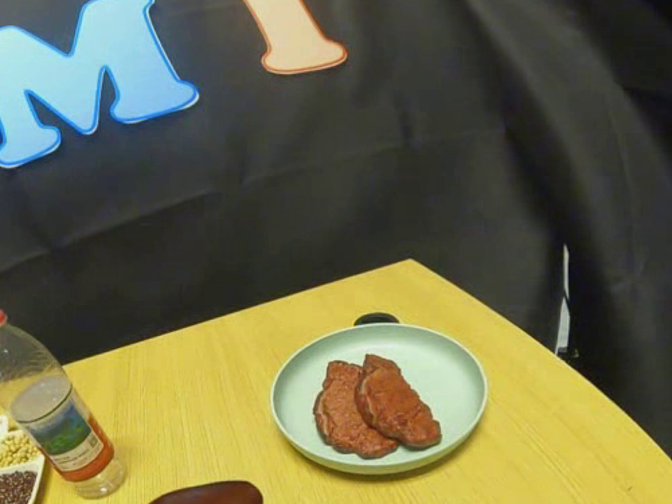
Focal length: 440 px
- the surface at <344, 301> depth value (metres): 0.584
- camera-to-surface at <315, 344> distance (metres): 0.439
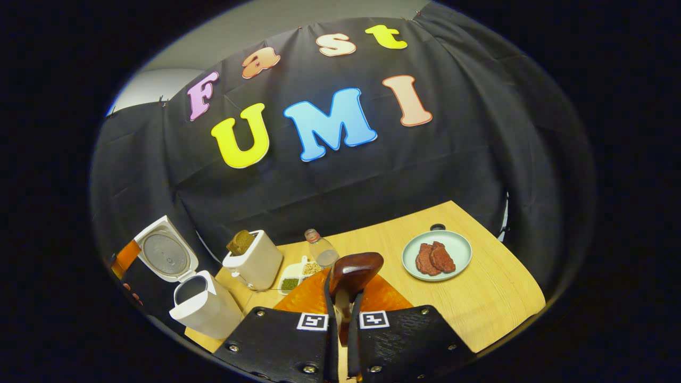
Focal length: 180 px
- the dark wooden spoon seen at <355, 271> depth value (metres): 0.085
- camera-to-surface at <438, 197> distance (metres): 0.758
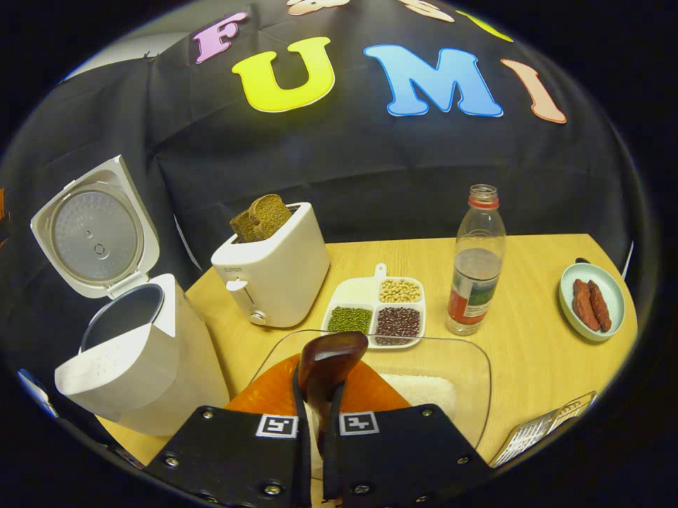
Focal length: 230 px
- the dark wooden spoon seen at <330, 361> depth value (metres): 0.084
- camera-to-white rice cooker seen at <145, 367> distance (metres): 0.112
